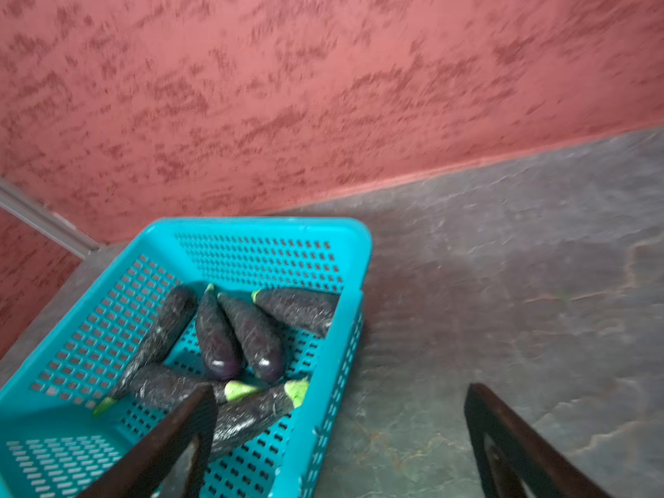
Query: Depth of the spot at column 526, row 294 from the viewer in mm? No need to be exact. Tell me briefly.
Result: Around 249 millimeters.
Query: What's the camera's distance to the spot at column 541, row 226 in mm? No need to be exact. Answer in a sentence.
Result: That's 282 millimeters.
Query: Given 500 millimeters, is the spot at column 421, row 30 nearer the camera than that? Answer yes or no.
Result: yes
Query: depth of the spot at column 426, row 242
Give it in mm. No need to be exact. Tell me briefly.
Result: Depth: 327 millimeters.
